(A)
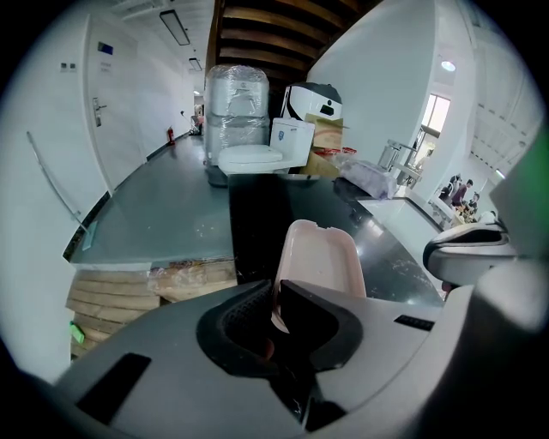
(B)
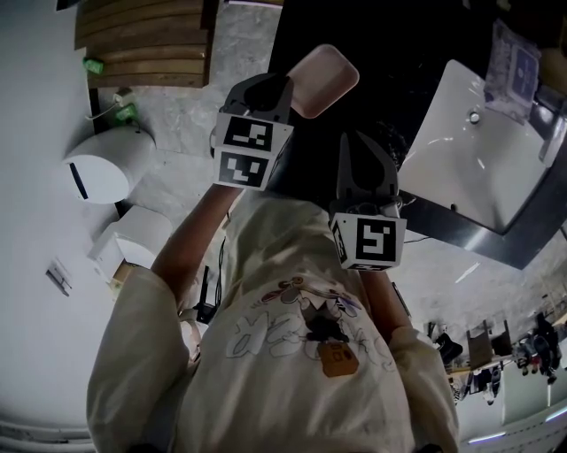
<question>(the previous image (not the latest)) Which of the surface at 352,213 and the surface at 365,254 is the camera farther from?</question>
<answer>The surface at 352,213.</answer>
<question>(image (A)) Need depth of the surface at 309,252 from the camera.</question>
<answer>~140 mm.</answer>
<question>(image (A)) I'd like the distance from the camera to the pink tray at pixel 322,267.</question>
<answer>~132 mm.</answer>
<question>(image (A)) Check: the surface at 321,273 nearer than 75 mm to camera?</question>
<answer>Nope.</answer>
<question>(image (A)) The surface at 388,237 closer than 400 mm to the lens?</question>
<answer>Yep.</answer>
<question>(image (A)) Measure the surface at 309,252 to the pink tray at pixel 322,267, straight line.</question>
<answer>~21 mm.</answer>
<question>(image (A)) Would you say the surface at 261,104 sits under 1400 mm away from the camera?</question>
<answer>Yep.</answer>
